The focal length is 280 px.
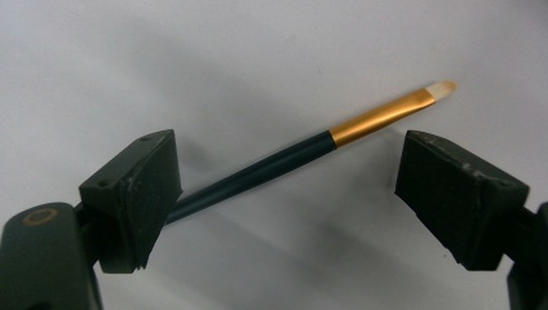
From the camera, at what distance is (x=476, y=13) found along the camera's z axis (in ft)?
0.298

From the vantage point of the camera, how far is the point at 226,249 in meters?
0.116

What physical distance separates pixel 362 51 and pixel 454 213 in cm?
5.8

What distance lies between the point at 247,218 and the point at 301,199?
0.076 ft

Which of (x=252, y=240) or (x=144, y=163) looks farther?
(x=252, y=240)

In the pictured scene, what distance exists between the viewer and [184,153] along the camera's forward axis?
10.8 centimetres

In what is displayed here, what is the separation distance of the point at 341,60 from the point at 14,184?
0.139 metres

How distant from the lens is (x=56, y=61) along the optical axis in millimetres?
102

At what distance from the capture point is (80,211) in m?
0.063

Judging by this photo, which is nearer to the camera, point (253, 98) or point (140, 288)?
point (253, 98)

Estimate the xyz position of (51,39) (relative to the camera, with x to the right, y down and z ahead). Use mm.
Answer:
(-80, -41, 100)

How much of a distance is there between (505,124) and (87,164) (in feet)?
0.516

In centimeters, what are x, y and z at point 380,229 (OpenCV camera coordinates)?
(4.2, 2.9, 11.0)

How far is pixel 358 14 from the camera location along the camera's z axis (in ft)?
0.304

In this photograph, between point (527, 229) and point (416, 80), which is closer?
point (527, 229)

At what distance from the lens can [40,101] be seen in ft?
0.349

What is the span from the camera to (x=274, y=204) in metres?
0.110

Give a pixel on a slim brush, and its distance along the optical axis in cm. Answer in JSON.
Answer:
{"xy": [310, 147], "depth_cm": 9.8}
